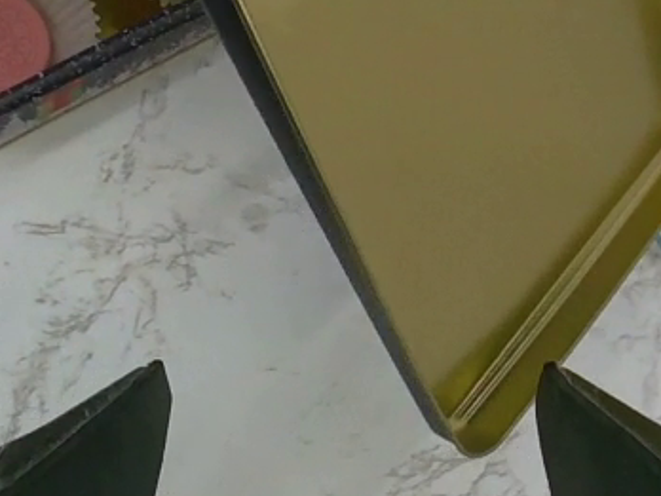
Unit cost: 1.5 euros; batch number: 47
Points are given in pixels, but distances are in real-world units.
<question>Measure how far the spot at pixel (625,14) and the spot at pixel (447,432) are from each other. Round it. Write numbers in words.</question>
<answer>Fifteen centimetres</answer>
<question>What is the Euclidean distance between the spot at pixel (553,152) and the open tin at (59,92)? Round it. Write numbers in words.</question>
<answer>Seventeen centimetres</answer>
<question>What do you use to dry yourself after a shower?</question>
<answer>A towel</answer>
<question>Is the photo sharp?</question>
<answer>No, the photo looks somewhat soft and lacks fine detail.</answer>
<question>please estimate depth for the open tin at (59,92)
Round it. Write numbers in words.</question>
<answer>Twenty-seven centimetres</answer>
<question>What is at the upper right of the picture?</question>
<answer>It is a shallow metallic tray or tin lid with raised edges and a rounded corner.</answer>
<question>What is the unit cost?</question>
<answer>The unit cost is 1.5 euros.</answer>
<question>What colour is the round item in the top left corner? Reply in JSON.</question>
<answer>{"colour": "pink"}</answer>
